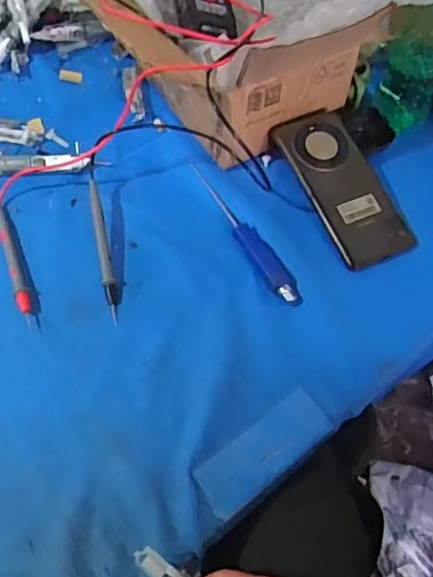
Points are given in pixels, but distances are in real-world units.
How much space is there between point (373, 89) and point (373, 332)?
0.970ft

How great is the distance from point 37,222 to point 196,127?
189 mm

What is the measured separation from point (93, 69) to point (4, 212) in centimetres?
23.1

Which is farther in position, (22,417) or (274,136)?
(274,136)

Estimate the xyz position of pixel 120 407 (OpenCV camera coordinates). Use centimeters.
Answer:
(-7.6, 9.4, 44.8)

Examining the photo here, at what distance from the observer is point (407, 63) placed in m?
0.565

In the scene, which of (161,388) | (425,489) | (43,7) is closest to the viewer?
(161,388)

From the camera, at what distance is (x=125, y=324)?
0.488 meters

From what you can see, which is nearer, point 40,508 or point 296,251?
point 40,508

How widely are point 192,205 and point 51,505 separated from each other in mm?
296

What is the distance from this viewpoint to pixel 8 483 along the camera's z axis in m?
0.416

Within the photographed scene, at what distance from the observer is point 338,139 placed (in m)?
0.561

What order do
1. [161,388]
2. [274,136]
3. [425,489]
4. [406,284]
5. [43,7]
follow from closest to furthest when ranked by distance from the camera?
[161,388] < [406,284] < [274,136] < [43,7] < [425,489]

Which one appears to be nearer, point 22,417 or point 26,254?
point 22,417

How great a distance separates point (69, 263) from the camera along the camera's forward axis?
1.698 ft

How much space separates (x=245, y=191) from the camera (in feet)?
1.855

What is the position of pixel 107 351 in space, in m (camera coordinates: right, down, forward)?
(-0.091, 0.052, 0.474)

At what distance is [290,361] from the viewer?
47.8cm

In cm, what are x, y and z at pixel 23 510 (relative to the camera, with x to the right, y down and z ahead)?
(-13.9, 15.9, 40.7)

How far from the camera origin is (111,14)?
51.3 centimetres

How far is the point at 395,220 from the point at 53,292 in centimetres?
32.7

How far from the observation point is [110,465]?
0.426 meters

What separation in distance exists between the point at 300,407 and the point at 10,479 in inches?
8.89
